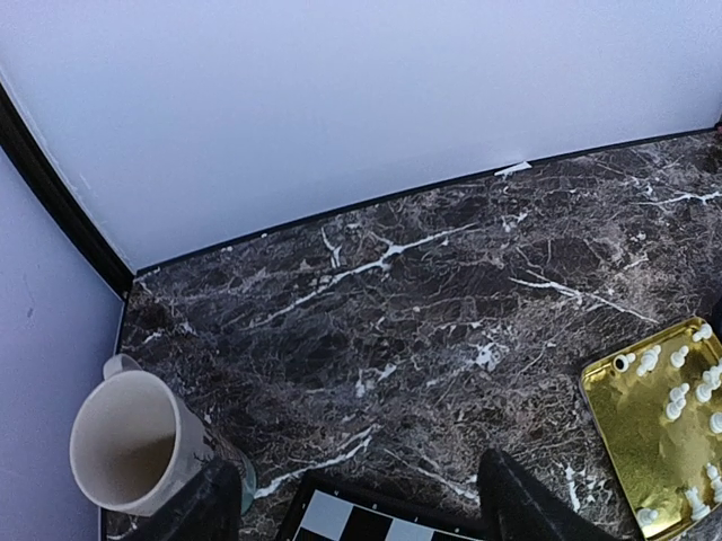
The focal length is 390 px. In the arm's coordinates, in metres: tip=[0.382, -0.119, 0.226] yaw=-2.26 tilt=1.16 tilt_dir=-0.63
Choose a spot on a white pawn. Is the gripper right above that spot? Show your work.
White pawn: at (678, 357)
Where the gripper would land: (400, 528)
Error right in the image: about 0.284 m
Error up in the image: about 0.098 m
Image right, in the arm's axes = (cos(yaw), sin(yaw)) = (cos(-2.26), sin(-2.26)) = (-0.636, -0.772)
Image up, in the arm's axes = (-sin(yaw), cos(yaw)) = (0.772, -0.636)
Move = error right * image right + error up * image up = 0.284 * (-0.636, -0.772) + 0.098 * (0.772, -0.636) = (-0.105, -0.282) m
Goal = tip + move = (0.382, -0.119) + (-0.105, -0.282) = (0.277, -0.401) m
Length of the move = sqrt((-0.105)^2 + (-0.282)^2) = 0.301 m
Lined up (within 0.02 m)? 0.301 >= 0.02, so no
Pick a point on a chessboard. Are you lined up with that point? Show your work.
Chessboard: at (329, 510)
Where the gripper would land: (400, 528)
Error right in the image: about -0.052 m
Error up in the image: about 0.017 m
Image right, in the arm's axes = (cos(yaw), sin(yaw)) = (cos(-2.26), sin(-2.26)) = (-0.636, -0.772)
Image up, in the arm's axes = (-sin(yaw), cos(yaw)) = (0.772, -0.636)
Move = error right * image right + error up * image up = -0.052 * (-0.636, -0.772) + 0.017 * (0.772, -0.636) = (0.046, 0.029) m
Goal = tip + move = (0.382, -0.119) + (0.046, 0.029) = (0.428, -0.090) m
Length of the move = sqrt(0.046^2 + 0.029^2) = 0.054 m
Lined up (within 0.02 m)? 0.054 >= 0.02, so no
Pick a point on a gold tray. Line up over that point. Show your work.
Gold tray: at (660, 455)
Where the gripper would land: (400, 528)
Error right in the image: about 0.227 m
Error up in the image: about 0.015 m
Image right, in the arm's axes = (cos(yaw), sin(yaw)) = (cos(-2.26), sin(-2.26)) = (-0.636, -0.772)
Image up, in the arm's axes = (-sin(yaw), cos(yaw)) = (0.772, -0.636)
Move = error right * image right + error up * image up = 0.227 * (-0.636, -0.772) + 0.015 * (0.772, -0.636) = (-0.133, -0.185) m
Goal = tip + move = (0.382, -0.119) + (-0.133, -0.185) = (0.249, -0.304) m
Length of the move = sqrt((-0.133)^2 + (-0.185)^2) = 0.228 m
Lined up already (within 0.02 m)? 0.228 >= 0.02, so no
